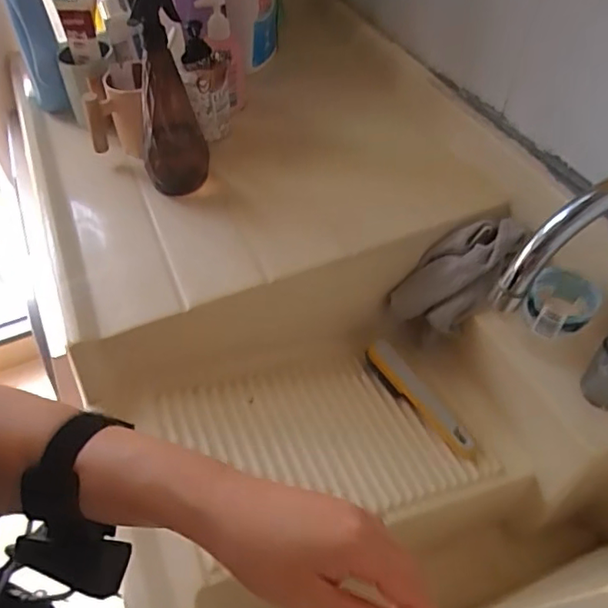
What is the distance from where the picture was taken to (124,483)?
309 mm

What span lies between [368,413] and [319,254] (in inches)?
7.92

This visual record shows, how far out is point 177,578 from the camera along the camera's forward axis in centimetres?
47.5

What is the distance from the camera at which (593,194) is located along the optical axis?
387mm

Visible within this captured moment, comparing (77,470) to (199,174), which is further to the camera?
(199,174)

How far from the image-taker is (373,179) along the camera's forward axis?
711mm

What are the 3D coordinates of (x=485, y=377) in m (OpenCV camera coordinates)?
(0.205, 0.082, 0.672)

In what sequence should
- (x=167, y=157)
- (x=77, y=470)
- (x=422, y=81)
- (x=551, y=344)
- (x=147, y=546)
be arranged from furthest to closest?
(x=422, y=81) > (x=167, y=157) > (x=551, y=344) > (x=147, y=546) > (x=77, y=470)

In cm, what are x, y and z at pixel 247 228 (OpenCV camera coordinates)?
(-7.4, -9.6, 69.0)

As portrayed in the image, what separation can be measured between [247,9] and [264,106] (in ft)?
0.477

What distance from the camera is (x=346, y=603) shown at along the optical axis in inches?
11.31

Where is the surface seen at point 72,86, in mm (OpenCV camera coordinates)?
(-343, -322, 778)

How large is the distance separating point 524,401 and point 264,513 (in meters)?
0.445

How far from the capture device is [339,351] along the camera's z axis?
699mm

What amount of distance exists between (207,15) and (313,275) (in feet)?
1.352

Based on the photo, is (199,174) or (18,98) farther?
(18,98)

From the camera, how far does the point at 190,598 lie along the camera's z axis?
0.475 metres

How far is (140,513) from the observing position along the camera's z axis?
1.027 feet

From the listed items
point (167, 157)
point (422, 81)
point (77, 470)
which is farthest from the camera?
point (422, 81)

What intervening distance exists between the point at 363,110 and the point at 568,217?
18.33 inches

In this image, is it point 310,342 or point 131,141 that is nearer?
point 310,342

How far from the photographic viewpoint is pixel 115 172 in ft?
2.469

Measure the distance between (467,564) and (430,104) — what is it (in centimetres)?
59.1
